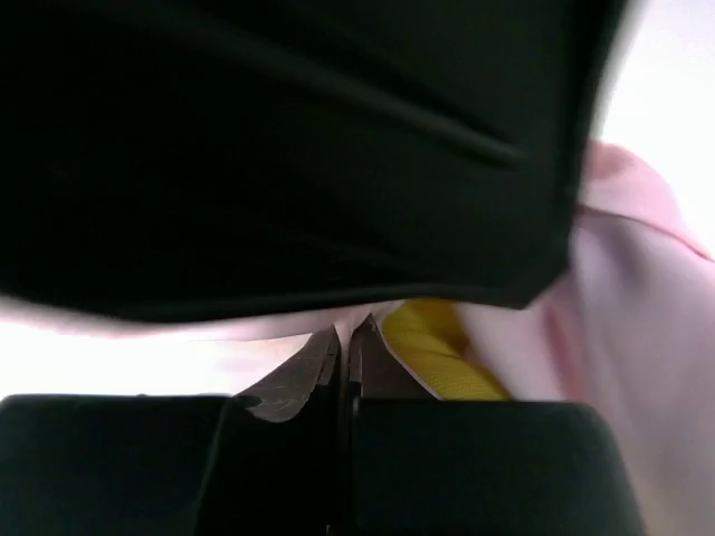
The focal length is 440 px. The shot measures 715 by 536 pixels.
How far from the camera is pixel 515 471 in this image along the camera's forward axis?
1.17 inches

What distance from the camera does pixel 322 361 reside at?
99mm

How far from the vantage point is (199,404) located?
32 mm

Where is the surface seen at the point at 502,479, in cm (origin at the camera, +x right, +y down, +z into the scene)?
(0.9, 1.4, 2.9)

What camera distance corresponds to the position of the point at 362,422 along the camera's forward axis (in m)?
0.031

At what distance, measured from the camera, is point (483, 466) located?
0.097 ft

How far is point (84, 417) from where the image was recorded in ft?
0.106

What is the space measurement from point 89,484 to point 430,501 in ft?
0.075

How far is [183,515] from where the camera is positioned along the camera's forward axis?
1.11 inches

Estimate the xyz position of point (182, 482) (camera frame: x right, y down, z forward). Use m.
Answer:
(-0.012, 0.014, 0.029)

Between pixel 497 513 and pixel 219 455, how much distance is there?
0.066 feet

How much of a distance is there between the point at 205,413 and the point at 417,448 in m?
0.016

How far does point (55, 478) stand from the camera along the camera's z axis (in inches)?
1.15

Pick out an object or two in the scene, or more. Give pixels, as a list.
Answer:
- yellow strip (430, 348)

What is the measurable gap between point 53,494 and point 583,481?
0.116 feet
